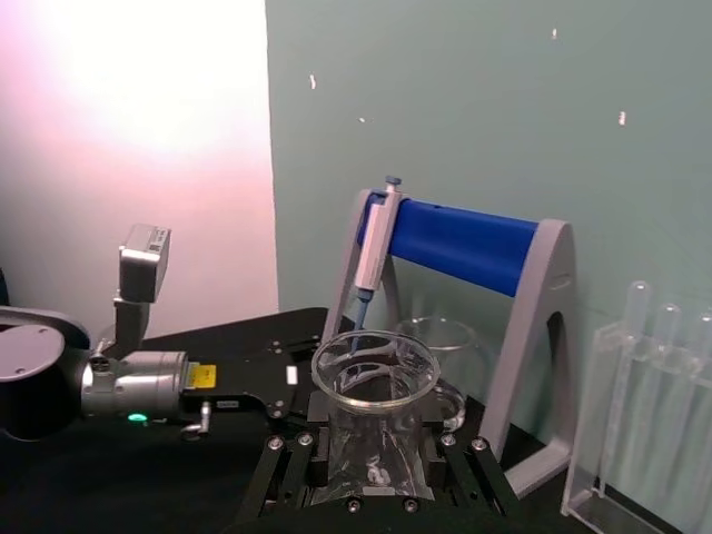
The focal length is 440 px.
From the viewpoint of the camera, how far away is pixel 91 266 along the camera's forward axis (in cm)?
91.8

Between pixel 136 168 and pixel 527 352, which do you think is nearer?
pixel 527 352

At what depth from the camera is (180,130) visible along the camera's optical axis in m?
0.925

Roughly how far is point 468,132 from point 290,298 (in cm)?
65.7

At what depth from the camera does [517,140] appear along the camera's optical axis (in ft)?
1.573

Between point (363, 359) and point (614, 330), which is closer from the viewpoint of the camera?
point (363, 359)

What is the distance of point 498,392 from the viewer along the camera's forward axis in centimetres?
38.1

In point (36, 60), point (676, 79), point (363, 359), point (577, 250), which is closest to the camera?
point (363, 359)

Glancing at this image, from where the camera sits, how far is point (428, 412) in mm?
145

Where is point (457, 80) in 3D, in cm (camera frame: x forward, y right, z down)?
(54.0, 12.9, -23.1)

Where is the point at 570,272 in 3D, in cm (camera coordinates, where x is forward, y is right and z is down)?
(37.6, 18.7, 0.4)

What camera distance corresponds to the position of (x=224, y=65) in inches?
36.58

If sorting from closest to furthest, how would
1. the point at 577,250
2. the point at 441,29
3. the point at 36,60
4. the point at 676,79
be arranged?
the point at 676,79, the point at 577,250, the point at 441,29, the point at 36,60

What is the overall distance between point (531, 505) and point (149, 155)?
903mm

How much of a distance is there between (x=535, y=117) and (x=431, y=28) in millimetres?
208

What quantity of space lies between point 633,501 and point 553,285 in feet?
0.785

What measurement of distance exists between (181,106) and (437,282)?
66.6cm

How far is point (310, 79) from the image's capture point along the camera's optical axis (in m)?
0.839

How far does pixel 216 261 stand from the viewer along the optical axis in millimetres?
1036

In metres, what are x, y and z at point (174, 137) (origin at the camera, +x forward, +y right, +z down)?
(0.923, -0.379, -0.275)

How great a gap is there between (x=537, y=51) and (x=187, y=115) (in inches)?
28.66

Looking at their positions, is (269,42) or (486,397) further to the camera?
(269,42)

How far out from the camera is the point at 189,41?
88.8 centimetres
